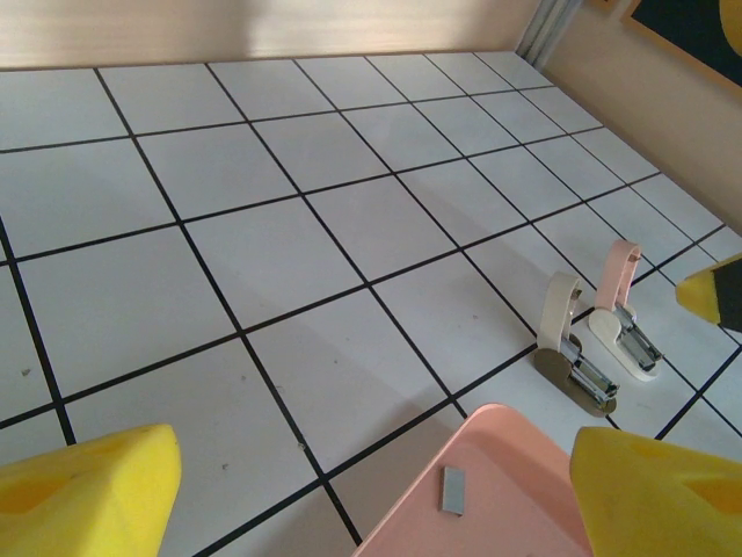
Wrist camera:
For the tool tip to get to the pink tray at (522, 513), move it 8.6 cm right, 16.4 cm down and 10.7 cm forward.
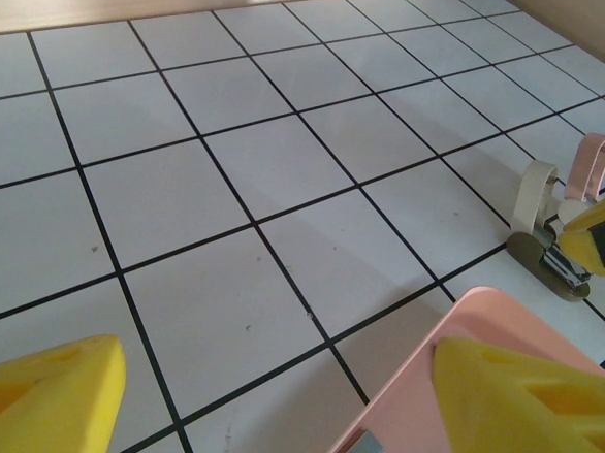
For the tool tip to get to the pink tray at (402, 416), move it 7.2 cm right, 13.9 cm down and 8.7 cm forward.
